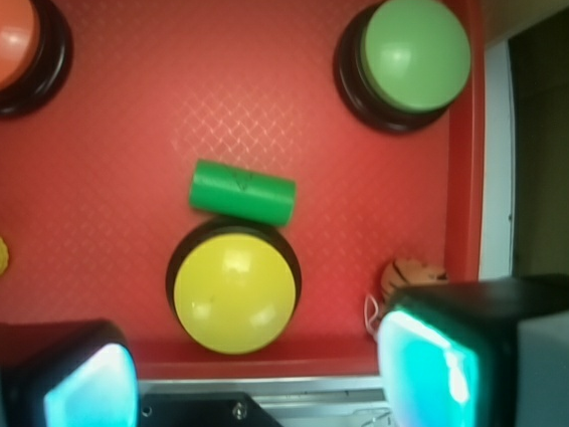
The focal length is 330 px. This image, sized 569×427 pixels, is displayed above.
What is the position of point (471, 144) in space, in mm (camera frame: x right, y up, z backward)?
(124, 46, -221)

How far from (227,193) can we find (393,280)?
0.368 ft

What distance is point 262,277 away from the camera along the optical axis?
183 millimetres

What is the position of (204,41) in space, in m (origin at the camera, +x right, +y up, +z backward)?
(-0.050, 0.109, -0.205)

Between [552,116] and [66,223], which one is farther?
[552,116]

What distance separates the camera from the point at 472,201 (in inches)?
8.65

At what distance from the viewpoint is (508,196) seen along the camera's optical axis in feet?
0.828

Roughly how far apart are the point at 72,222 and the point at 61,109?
71 mm

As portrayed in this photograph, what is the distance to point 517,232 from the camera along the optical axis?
0.828 ft

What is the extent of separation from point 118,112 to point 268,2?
0.119m

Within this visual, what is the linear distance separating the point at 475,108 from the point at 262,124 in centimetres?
14.1

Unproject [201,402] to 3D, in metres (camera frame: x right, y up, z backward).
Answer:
(-0.050, -0.116, -0.194)

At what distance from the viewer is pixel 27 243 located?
19.1 cm

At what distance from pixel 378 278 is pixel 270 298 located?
8.3 cm

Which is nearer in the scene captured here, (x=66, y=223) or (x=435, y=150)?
(x=66, y=223)

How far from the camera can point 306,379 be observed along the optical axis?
21.0cm

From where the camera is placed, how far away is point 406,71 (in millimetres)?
192

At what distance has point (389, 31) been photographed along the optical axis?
0.622 feet

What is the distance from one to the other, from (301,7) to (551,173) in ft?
0.687

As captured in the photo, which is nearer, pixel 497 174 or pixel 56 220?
pixel 56 220

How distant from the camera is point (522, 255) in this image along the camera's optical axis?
0.251 m
